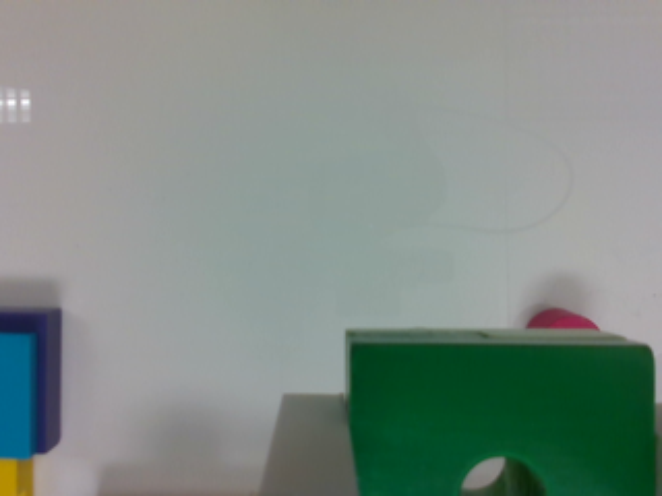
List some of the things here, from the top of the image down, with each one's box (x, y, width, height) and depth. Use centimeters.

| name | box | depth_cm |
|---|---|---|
| blue block | [0, 308, 62, 147] | 34.9 |
| red cylinder | [528, 308, 72, 23] | 34.1 |
| green block | [345, 329, 311, 167] | 10.7 |
| blue block | [0, 333, 37, 126] | 34.1 |

